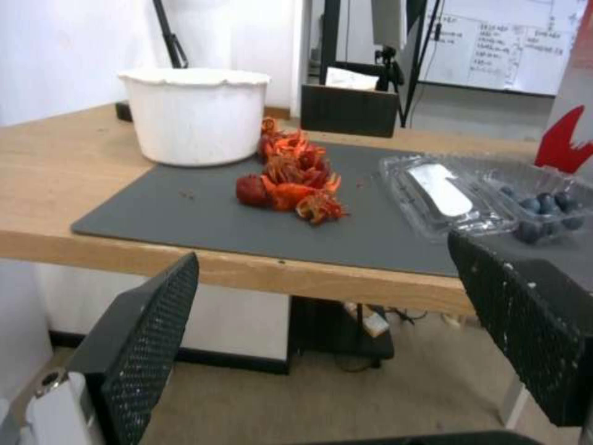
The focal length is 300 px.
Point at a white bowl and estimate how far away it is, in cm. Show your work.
Pixel: (196, 116)
Edge pixels: (133, 117), (262, 117)
Span in the image = 262 − 133 = 129 px
Physical span ≈ 18.3 cm
Distance = focal length × physical span ÷ span in the image = 300 × 18.3 ÷ 129 = 42.6 cm
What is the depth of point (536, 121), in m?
2.653
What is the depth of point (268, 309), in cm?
108.9
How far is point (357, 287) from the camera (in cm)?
25.3
